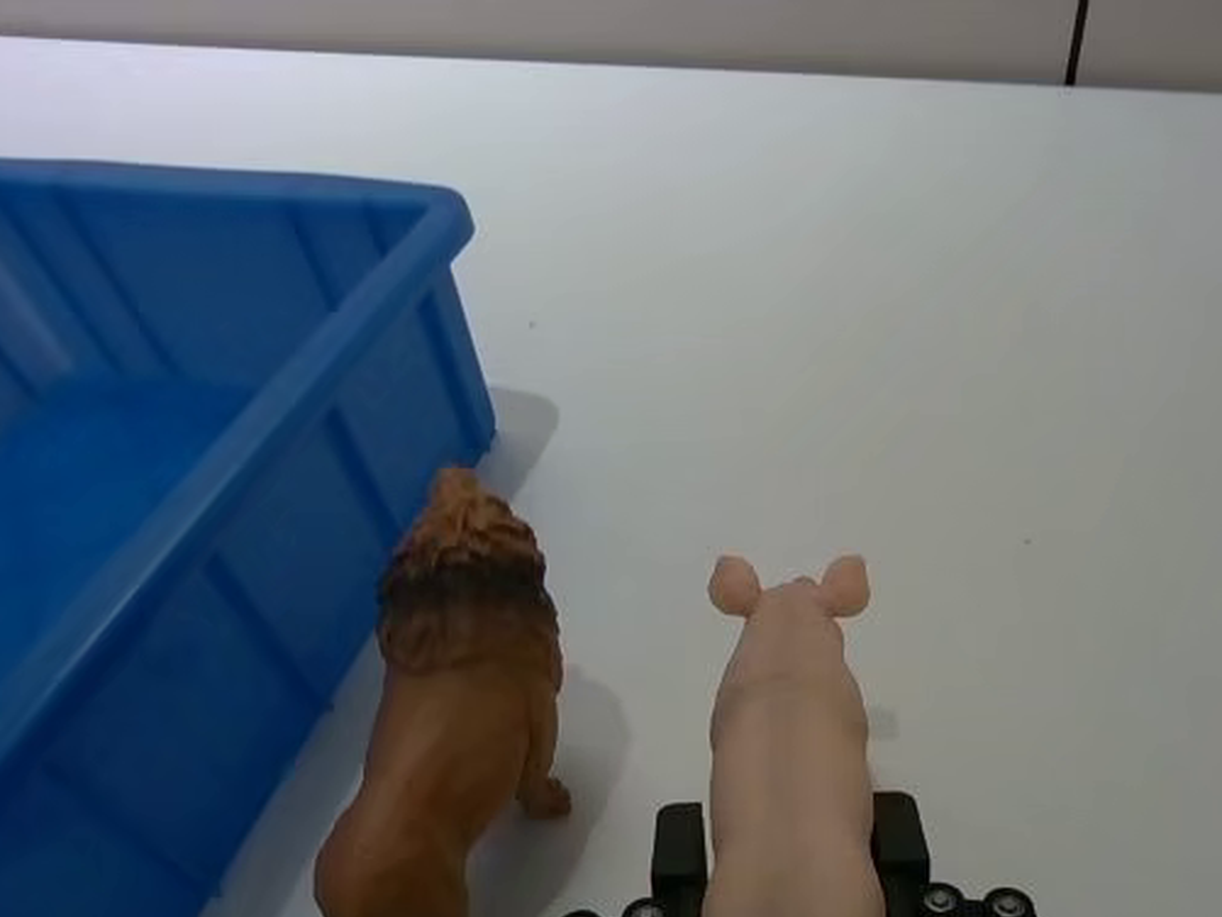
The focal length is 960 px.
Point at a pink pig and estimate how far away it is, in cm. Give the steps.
Pixel: (789, 730)
Opposite edges: (711, 792), (871, 792)
Span in the image = 871 - 711 = 160 px
Real span ~ 2.7 cm
Distance = focal length * real span / span in the image = 960 * 2.7 / 160 = 16.2 cm
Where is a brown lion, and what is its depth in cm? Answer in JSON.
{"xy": [462, 730], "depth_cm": 16.8}
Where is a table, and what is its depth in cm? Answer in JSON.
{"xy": [1206, 367], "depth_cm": 29.8}
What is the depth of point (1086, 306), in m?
0.32
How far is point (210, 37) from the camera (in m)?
0.53
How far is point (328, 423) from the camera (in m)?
0.21
